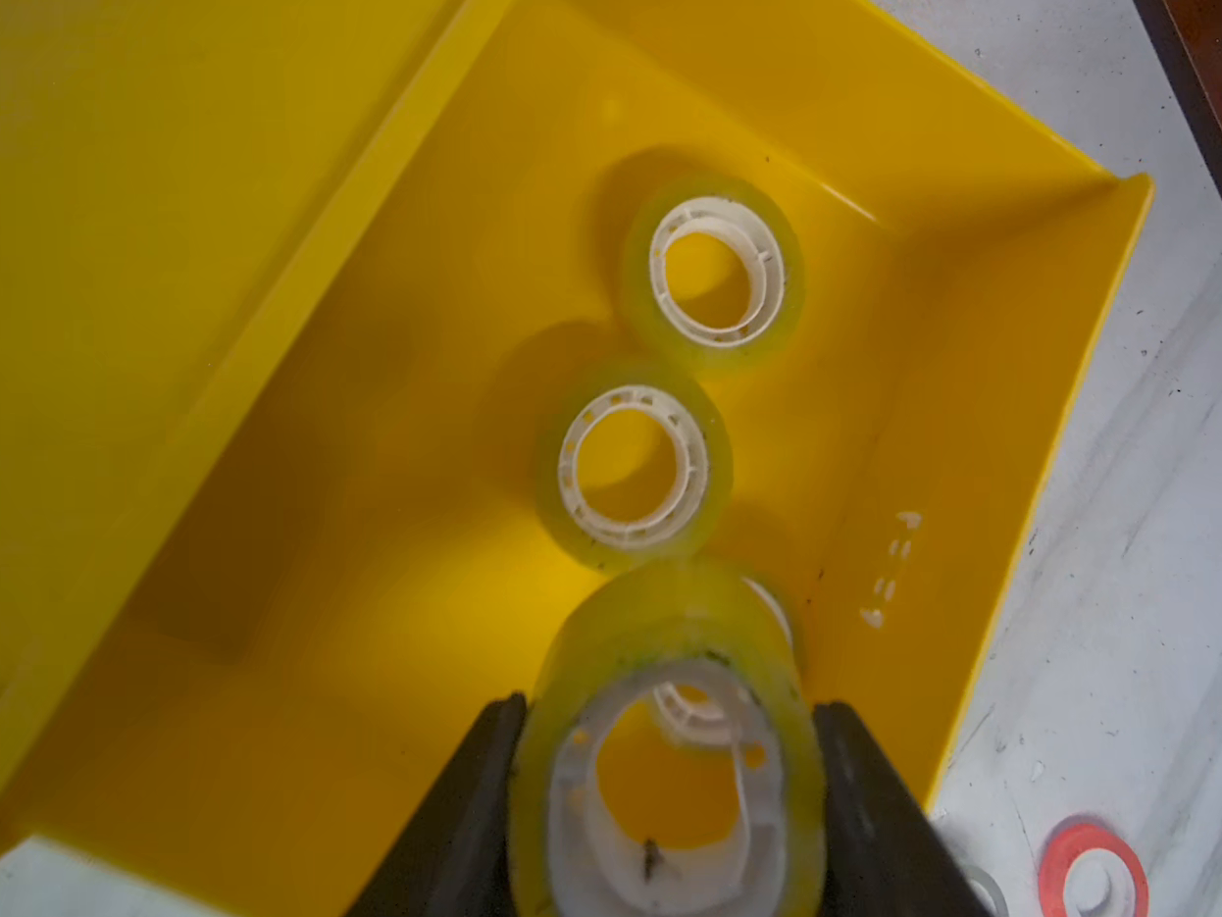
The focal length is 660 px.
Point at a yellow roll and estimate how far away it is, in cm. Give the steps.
Location: (623, 891)
Endpoints: (516, 761), (820, 761)
Span in the image = 820 - 516 = 304 px
Actual span ≈ 3.6 cm
Depth = focal length * actual span / span in the image = 660 * 3.6 / 304 = 7.8 cm
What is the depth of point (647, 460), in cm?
16.9
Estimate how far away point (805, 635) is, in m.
0.168
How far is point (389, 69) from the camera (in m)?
0.106
